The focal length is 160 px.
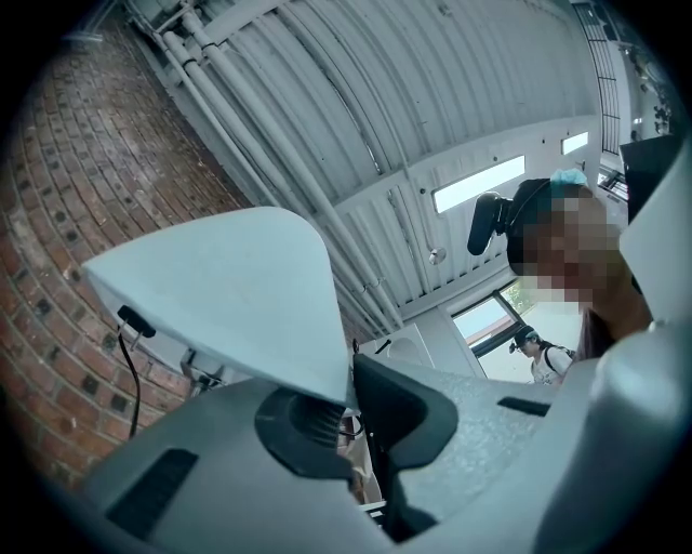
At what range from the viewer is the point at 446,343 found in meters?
1.887

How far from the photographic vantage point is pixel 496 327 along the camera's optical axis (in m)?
1.870

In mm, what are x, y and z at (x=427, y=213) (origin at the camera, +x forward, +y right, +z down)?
(1592, 858, -654)

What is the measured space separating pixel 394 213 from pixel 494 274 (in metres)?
1.947

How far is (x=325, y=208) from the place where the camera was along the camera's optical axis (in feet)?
3.552

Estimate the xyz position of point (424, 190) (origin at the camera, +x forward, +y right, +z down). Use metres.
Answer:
(1.432, 0.762, -0.831)

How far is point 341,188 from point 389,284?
136.4cm

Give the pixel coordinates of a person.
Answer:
(541, 352)

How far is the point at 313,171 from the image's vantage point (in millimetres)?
1256

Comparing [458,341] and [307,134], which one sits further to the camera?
[458,341]

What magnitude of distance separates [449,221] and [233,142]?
6.935 feet

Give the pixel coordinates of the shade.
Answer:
(227, 291)

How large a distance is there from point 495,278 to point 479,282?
28.0cm

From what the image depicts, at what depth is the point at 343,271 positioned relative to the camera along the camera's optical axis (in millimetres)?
1429

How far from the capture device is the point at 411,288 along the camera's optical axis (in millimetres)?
2296

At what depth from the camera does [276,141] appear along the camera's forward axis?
0.769m

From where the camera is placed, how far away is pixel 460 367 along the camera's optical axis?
1.612 meters

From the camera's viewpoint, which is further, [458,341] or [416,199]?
[458,341]

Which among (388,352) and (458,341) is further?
(458,341)
